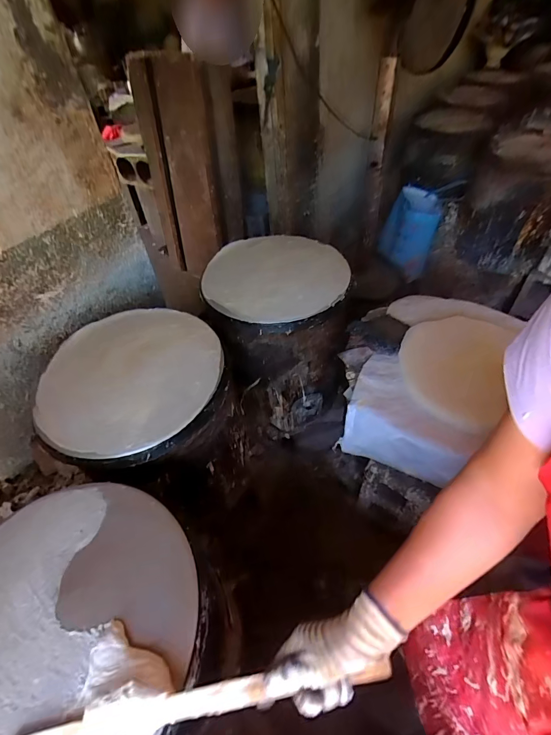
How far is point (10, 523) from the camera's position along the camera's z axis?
553 millimetres

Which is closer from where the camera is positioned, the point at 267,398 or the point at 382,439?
the point at 382,439

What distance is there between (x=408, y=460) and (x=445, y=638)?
1.360ft

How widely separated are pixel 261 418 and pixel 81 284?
61.1cm

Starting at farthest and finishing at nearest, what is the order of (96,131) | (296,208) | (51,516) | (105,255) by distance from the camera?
(296,208)
(105,255)
(96,131)
(51,516)

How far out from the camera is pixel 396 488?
100.5 cm

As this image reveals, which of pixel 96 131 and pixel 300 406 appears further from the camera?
pixel 300 406

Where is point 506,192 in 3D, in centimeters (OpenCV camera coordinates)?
(95.1, -72.3, 149.6)

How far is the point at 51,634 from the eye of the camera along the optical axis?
44.9 cm

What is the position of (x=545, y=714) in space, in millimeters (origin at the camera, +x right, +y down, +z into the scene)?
(228, 293, 306)

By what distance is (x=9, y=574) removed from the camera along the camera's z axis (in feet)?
1.642

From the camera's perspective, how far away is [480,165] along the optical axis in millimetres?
1727

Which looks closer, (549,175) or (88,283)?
(88,283)

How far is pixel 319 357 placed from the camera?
3.189 ft

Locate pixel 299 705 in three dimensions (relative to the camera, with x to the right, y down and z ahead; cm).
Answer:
(2.6, 36.1, 38.7)

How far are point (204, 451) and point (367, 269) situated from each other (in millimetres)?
1365

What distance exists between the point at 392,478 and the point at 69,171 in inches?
42.36

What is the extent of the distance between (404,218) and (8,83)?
1.515m

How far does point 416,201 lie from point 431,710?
1802 millimetres

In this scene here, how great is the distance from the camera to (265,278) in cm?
91.8

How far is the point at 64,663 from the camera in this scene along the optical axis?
430 millimetres

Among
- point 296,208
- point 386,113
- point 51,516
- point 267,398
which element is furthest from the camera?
point 296,208

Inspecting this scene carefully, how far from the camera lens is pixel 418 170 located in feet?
5.610
